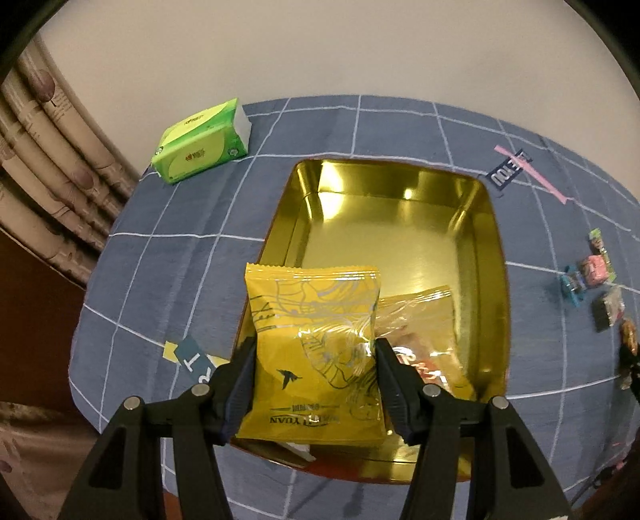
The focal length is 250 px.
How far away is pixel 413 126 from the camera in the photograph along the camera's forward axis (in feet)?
0.913

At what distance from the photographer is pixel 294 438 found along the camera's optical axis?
95 mm

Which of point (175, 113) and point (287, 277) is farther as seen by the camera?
point (175, 113)

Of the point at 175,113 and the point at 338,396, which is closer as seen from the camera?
the point at 338,396

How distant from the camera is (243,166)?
0.944ft

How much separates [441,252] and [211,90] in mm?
494

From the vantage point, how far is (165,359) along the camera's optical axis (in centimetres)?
19.8

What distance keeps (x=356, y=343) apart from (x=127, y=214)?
41.3 centimetres

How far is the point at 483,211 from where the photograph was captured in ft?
0.566

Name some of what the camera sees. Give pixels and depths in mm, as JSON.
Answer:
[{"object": "blue checked cloth", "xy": [167, 255], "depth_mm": 251}, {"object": "yellow snack packet", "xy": [313, 352], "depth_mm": 103}, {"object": "green tissue pack", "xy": [202, 141], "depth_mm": 258}, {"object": "open gold tin", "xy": [400, 223], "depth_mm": 217}]

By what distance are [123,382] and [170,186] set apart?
0.282 metres

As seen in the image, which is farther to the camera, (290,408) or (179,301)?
(179,301)

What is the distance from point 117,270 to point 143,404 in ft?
0.992

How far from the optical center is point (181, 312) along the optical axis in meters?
0.217

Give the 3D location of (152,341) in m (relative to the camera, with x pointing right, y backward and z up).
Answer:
(-0.171, -0.209, -0.069)

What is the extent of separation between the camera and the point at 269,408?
0.319ft

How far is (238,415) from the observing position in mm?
74

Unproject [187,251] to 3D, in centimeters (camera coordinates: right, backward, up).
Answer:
(-14.3, -24.7, 2.8)
